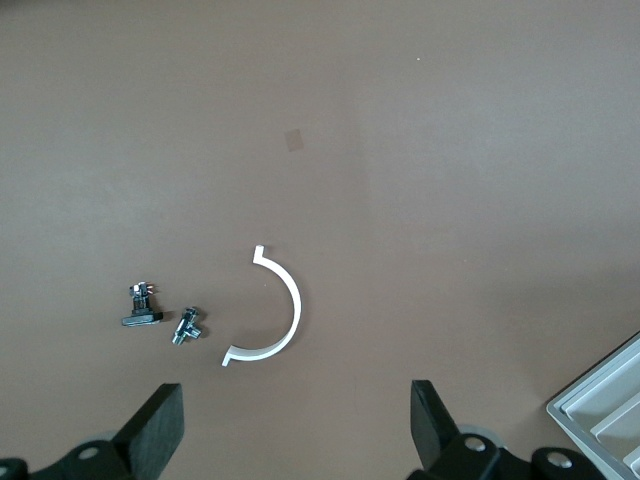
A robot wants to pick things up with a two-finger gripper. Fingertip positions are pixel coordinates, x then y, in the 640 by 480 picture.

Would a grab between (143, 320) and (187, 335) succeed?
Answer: No

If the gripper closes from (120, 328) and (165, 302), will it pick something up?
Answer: Yes

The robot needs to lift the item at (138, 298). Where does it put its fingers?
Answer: [[130, 280], [158, 329]]

